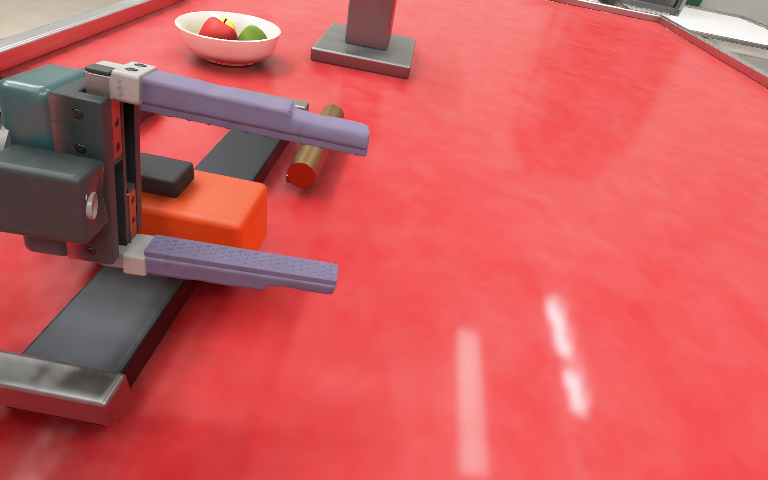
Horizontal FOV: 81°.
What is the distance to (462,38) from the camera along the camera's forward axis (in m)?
1.13

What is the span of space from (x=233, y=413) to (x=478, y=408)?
6.29 inches

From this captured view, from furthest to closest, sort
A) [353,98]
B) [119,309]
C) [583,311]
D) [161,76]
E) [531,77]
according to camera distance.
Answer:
[531,77]
[353,98]
[583,311]
[119,309]
[161,76]

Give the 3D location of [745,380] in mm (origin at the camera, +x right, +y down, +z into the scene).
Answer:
(294, 114, 368)

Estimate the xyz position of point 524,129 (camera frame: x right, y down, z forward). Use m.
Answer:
(0.223, -0.175, 0.719)

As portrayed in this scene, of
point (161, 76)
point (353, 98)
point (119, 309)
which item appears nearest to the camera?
point (161, 76)

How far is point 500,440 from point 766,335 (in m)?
0.31

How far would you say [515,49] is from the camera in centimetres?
112.5

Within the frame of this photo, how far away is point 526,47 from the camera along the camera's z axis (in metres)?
1.16

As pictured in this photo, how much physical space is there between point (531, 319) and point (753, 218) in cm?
43.6

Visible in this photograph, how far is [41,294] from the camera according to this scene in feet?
1.06

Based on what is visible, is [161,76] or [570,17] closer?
[161,76]

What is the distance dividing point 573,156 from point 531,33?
0.81 metres

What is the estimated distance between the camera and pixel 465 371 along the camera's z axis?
331 mm

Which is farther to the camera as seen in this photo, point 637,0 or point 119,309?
point 637,0

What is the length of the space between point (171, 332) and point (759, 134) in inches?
43.29

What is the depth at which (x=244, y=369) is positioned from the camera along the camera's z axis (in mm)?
303

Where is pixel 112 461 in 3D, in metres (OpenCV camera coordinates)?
(-0.147, 0.120, 0.246)

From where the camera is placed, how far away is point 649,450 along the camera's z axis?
11.96 inches

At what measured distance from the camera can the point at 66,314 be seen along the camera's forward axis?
287 millimetres

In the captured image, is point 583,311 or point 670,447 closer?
point 670,447

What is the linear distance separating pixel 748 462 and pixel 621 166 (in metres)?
0.45

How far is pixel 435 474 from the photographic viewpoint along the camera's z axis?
26.8cm
